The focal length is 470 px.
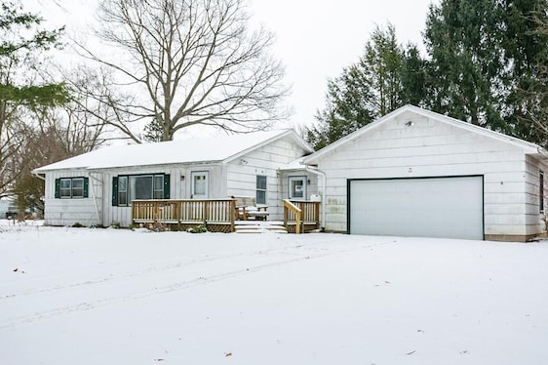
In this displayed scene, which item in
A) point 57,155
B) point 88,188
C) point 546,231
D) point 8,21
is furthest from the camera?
point 57,155

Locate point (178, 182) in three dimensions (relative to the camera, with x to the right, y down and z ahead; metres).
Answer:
(-3.57, -0.02, 17.56)

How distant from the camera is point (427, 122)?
13.9m

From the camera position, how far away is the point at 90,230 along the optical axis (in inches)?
663

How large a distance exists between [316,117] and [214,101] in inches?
258

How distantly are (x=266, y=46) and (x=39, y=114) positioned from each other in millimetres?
19742

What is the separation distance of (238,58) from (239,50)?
0.45 m

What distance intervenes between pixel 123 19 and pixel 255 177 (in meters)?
11.2

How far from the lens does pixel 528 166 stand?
41.8ft

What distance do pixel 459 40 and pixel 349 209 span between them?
1352 centimetres

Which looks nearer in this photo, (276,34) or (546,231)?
(546,231)

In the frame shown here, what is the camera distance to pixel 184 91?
28619 mm

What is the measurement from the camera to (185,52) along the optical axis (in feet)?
88.1

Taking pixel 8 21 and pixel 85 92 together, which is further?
pixel 85 92

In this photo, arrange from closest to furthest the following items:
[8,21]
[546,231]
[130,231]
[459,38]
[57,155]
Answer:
[8,21]
[546,231]
[130,231]
[459,38]
[57,155]

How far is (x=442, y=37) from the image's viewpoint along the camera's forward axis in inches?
928

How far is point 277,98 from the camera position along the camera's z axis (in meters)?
28.1

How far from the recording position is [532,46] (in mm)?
21863

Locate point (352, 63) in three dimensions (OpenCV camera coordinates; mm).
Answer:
(4825, -7272, 28601)

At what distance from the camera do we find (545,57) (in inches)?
808

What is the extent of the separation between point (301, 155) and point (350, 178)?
5709 mm

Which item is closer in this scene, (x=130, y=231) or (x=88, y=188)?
(x=130, y=231)

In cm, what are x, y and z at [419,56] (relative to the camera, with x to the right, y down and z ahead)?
(769, -666, 2449)
